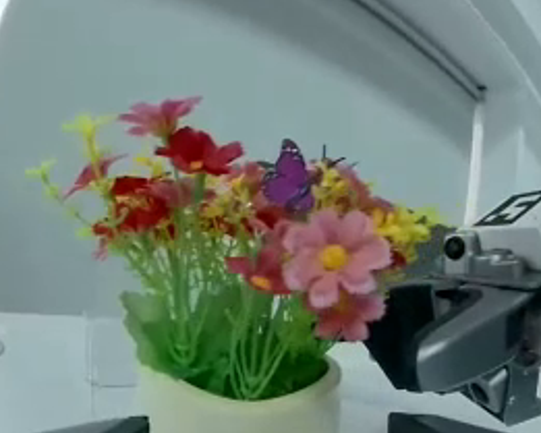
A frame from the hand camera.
measured distance the surface at (x=54, y=231) to the surface at (x=386, y=25) (cm): 117.0
the surface at (x=54, y=231) depth (from camera) (cm): 56.2
distance from camera to the surface at (x=533, y=216) (cm): 16.4
3D dist the surface at (x=467, y=59) to the surface at (x=519, y=218) (cm): 138.4
greater camera distance (the surface at (x=86, y=110), the surface at (x=386, y=25)): surface at (x=386, y=25)
